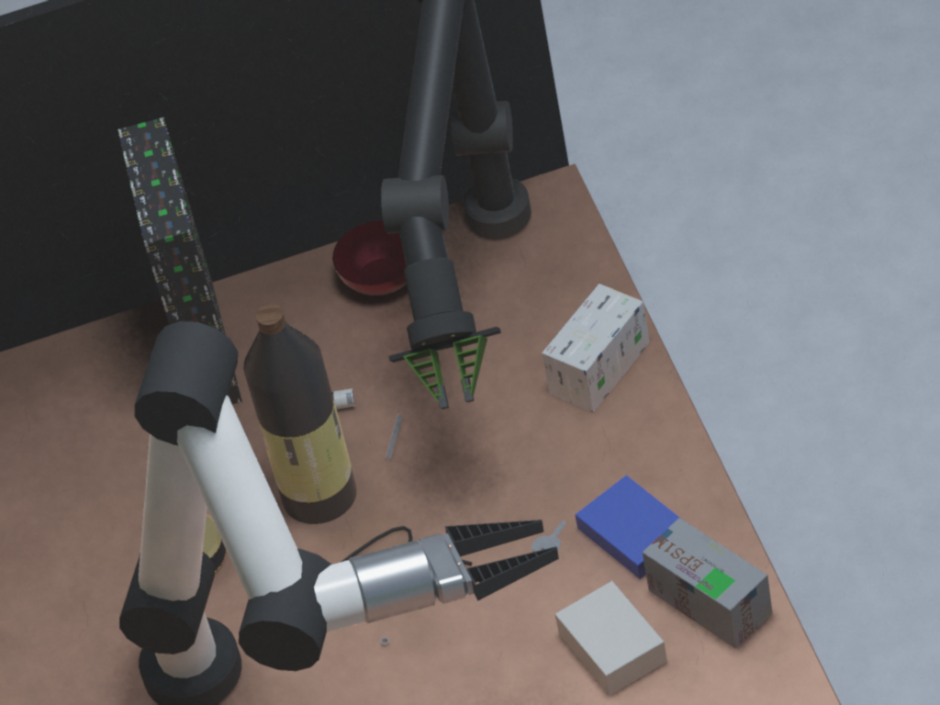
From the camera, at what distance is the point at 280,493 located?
12.844ft

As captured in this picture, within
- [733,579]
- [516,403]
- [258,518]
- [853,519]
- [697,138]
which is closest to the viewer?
[258,518]

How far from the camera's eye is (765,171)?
5096 millimetres

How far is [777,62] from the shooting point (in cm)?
524.5

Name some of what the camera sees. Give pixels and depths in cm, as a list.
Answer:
- box (596,348): 393.7 cm

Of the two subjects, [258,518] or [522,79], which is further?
[522,79]

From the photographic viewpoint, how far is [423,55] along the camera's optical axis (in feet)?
12.533

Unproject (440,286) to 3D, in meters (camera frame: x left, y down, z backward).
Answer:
(0.033, -0.072, -3.747)

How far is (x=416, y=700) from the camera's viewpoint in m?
3.734

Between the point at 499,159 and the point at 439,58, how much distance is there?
0.311 m

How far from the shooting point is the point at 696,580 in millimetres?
3699

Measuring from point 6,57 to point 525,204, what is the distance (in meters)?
0.656

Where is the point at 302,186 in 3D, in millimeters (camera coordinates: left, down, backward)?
(208, -206, -4256)

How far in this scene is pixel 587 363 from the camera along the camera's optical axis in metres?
3.924

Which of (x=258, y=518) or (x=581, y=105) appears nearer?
(x=258, y=518)

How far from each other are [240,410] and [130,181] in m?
0.322

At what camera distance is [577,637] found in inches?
146.14

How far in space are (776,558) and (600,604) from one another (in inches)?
36.08
